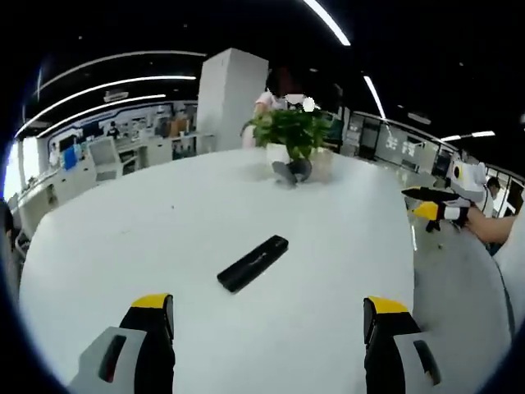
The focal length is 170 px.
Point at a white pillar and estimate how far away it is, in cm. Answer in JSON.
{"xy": [230, 94], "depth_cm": 231.9}
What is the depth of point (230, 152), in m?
1.09
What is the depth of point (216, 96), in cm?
238.2
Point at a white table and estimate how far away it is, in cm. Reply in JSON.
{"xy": [164, 222], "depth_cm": 36.4}
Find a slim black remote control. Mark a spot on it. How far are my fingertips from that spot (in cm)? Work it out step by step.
Where the fingertips would meet: at (268, 277), depth ≈ 12.4 cm
Slim black remote control: at (252, 263), depth ≈ 27.2 cm
Ahead = object depth - fingertip depth = 27.2 - 12.4 = 14.8 cm
Right of the fingertips ≈ -2.9 cm
Down from the fingertips ≈ 3.6 cm
Distance = √(ahead² + right² + down²) = √(14.8² + (-2.9)² + 3.6²) = 15.5 cm
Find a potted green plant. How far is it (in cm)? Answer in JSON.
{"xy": [291, 131], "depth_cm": 61.8}
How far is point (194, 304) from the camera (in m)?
0.20
